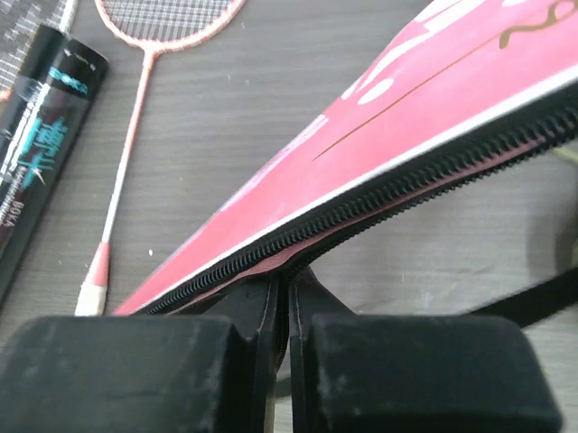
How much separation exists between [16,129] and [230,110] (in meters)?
0.209

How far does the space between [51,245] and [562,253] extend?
1.688 feet

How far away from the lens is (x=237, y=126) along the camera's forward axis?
0.366 metres

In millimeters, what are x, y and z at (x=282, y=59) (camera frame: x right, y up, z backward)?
(-8, 162, -362)

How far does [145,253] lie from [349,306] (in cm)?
21.9

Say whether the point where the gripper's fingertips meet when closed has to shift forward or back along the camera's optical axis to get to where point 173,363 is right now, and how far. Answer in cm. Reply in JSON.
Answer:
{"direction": "back", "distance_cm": 11.5}

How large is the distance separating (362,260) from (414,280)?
50 millimetres

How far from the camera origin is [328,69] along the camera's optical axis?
13.84 inches

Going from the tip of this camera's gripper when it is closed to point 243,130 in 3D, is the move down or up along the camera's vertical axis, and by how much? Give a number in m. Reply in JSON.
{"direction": "up", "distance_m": 0.106}

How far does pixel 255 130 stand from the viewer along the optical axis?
1.188 feet

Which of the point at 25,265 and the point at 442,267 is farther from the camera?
the point at 25,265

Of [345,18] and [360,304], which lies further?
[345,18]

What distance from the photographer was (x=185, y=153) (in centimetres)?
37.5

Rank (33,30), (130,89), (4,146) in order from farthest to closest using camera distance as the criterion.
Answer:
(33,30) > (130,89) > (4,146)

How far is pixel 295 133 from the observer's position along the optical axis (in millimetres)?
353

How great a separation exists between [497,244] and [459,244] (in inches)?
1.25

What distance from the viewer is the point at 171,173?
377 mm

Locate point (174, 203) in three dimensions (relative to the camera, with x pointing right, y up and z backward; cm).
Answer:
(-12.2, 1.3, -37.3)

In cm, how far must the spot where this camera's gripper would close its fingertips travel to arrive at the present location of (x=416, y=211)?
21.4

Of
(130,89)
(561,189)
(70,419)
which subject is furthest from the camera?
(130,89)

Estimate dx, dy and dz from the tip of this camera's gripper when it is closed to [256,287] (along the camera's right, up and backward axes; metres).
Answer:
(-0.007, -0.002, 0.048)

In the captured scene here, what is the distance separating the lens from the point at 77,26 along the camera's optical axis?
0.414 meters

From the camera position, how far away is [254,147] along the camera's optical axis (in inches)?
14.21

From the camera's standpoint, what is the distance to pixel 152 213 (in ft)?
1.238

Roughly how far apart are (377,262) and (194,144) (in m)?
0.222

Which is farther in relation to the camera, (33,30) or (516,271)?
(33,30)

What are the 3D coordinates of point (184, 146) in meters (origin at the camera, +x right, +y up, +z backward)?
(-0.113, 0.074, -0.376)
